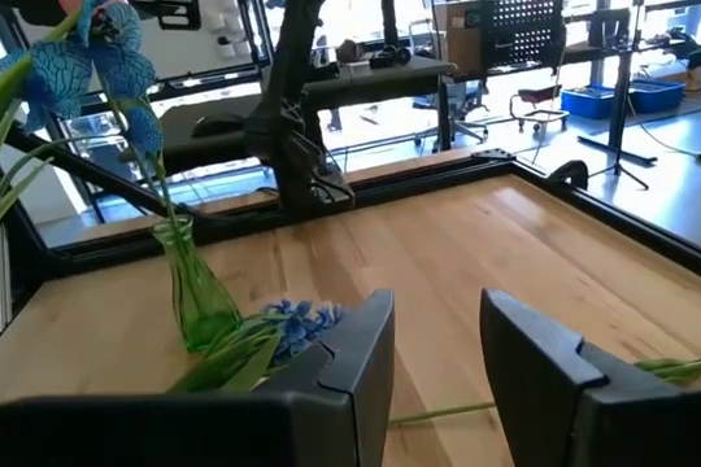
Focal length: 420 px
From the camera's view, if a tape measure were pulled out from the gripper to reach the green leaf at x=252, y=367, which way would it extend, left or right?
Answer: Left.
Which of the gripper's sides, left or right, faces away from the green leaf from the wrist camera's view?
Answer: Right.
